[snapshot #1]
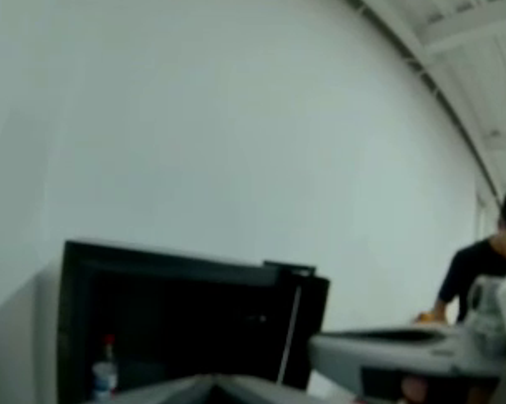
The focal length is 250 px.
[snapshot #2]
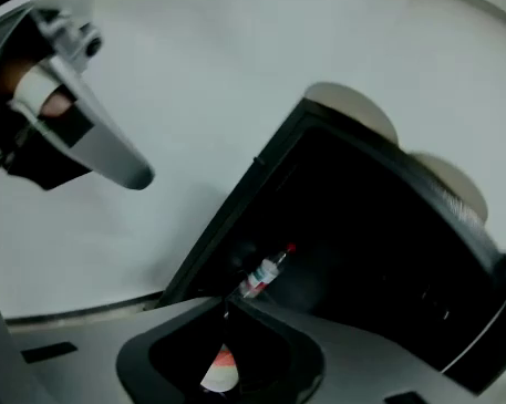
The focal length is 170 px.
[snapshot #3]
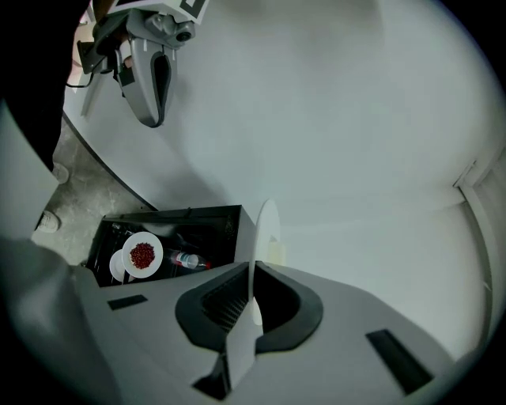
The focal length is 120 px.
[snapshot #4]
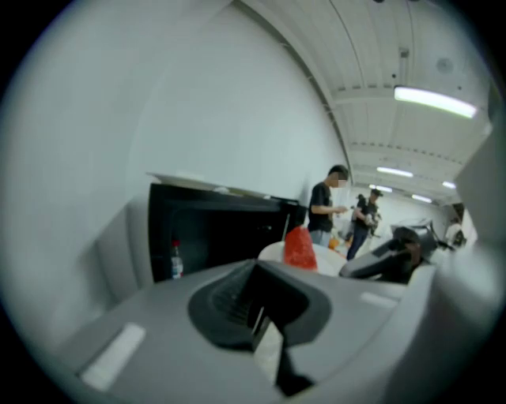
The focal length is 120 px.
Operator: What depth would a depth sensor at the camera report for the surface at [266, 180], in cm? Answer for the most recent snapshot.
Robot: ~87.5 centimetres
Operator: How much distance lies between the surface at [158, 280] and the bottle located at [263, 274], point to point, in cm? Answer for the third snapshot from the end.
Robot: ~57.7 centimetres
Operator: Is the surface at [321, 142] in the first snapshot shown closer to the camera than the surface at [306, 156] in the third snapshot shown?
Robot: No
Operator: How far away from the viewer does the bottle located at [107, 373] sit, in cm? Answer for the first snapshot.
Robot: ~42.8 centimetres
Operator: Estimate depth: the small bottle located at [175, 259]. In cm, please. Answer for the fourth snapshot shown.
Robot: ~40.0 centimetres
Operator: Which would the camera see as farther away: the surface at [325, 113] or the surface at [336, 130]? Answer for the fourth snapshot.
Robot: The surface at [336, 130]
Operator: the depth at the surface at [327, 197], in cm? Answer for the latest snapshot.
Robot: ~116.2 centimetres
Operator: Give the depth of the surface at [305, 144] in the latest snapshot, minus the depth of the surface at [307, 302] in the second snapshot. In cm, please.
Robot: 75.0 centimetres
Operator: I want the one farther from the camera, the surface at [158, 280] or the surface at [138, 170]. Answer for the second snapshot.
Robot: The surface at [158, 280]
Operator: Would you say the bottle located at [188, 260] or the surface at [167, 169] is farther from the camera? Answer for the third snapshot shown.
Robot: The surface at [167, 169]
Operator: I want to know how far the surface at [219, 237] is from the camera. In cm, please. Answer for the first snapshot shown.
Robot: ~79.0 centimetres
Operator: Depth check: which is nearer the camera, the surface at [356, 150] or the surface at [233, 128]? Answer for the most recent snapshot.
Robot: The surface at [233, 128]
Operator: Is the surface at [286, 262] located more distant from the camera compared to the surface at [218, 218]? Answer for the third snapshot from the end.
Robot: Yes
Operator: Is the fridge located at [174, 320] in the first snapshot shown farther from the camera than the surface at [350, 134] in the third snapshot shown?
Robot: Yes
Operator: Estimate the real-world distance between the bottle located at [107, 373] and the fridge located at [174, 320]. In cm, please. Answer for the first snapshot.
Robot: ~22.0 centimetres
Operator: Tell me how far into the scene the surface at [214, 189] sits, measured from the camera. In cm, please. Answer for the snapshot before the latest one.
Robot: ~59.5 centimetres
